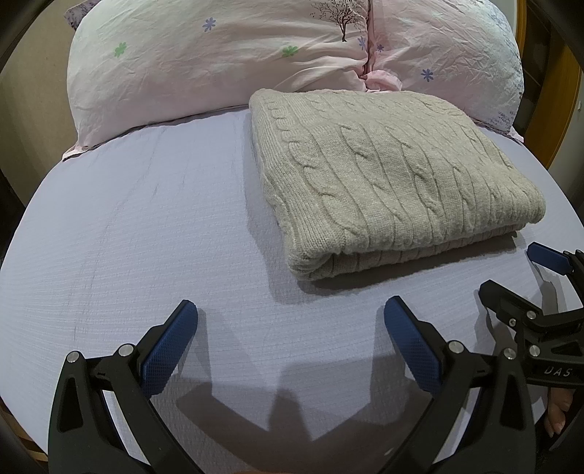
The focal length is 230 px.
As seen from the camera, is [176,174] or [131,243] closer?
[131,243]

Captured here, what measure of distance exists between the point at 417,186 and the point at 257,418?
14.8 centimetres

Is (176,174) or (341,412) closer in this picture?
(341,412)

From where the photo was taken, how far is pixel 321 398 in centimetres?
8.5

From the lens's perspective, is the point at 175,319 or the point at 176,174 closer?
the point at 175,319

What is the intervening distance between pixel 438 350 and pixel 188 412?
0.375 ft

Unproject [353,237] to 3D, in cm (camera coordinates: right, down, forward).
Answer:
(2.7, 0.0, 9.5)

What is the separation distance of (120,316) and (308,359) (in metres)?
0.11

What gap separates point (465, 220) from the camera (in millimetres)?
110

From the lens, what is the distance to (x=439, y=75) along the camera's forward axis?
24.5 centimetres

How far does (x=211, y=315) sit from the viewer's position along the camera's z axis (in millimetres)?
106

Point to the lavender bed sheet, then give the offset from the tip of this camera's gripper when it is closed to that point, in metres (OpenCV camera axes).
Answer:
(146, 226), offset (-0.109, -0.043, 0.013)

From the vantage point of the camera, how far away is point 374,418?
7.7 centimetres

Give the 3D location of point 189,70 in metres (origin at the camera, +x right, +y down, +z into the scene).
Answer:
(-0.130, -0.215, 0.205)

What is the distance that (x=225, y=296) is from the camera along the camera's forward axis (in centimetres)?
11.4

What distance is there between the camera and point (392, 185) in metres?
0.11

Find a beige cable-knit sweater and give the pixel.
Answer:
(394,182)

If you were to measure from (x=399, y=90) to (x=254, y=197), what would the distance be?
315 mm

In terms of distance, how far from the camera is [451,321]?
10.1 cm
